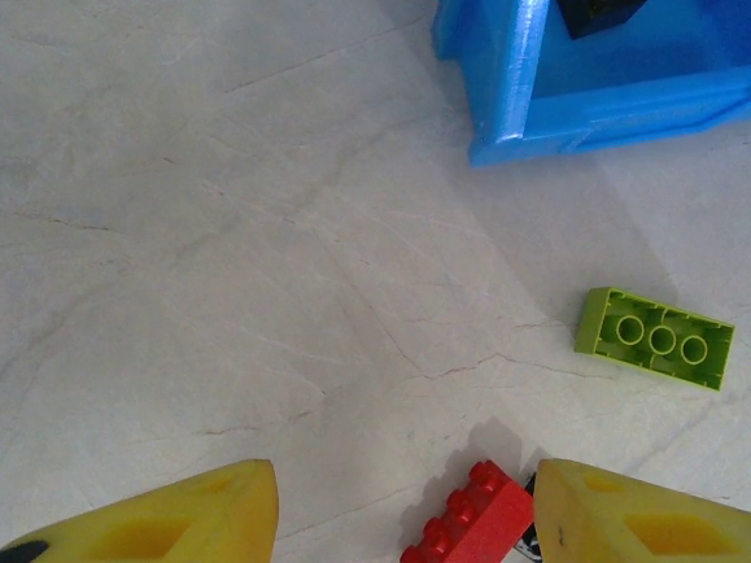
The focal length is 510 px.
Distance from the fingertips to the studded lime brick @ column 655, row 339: 7 in.
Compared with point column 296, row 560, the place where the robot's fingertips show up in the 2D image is higher.
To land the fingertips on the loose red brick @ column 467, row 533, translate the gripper 1 in to the right, 4 in down and 3 in forward.
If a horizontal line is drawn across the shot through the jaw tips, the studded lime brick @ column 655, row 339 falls above it.
